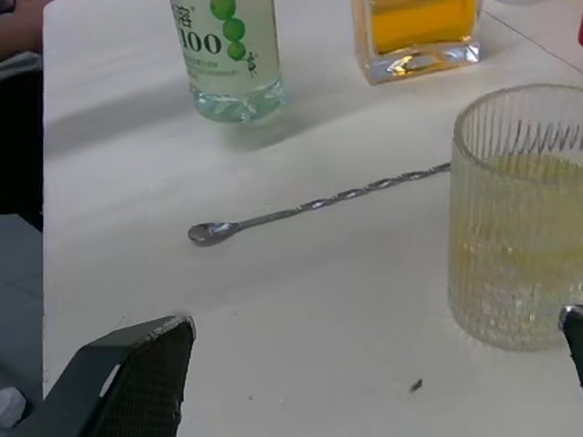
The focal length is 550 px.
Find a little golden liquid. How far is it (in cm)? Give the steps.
Location: (427, 14)
Opposite edges: (371, 22), (475, 7)
Size in the image = sqrt((475 - 371)**2 + (22 - 7)**2) = 105 px
Actual size ~ 7.7 cm
Depth = focal length * actual size / size in the image = 550 * 7.7 / 105 = 40.3 cm
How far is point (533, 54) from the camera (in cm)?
43.1
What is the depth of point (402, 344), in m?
0.256
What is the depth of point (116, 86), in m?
0.467
